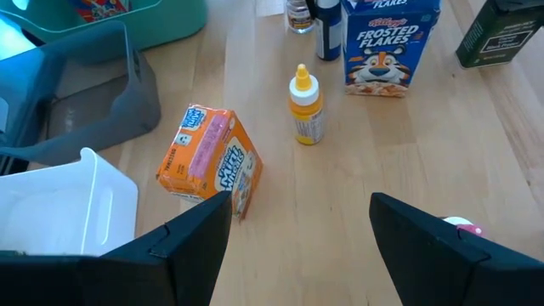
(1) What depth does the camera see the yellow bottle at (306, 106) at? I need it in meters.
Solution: 0.261 meters
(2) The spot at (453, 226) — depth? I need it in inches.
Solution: 2.9 inches
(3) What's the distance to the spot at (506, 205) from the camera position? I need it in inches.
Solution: 10.7 inches
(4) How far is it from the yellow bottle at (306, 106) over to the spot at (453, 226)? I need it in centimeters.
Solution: 19.9 centimeters
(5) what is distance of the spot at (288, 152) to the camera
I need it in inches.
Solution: 13.2 inches
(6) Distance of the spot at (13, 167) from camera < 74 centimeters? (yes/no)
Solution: yes
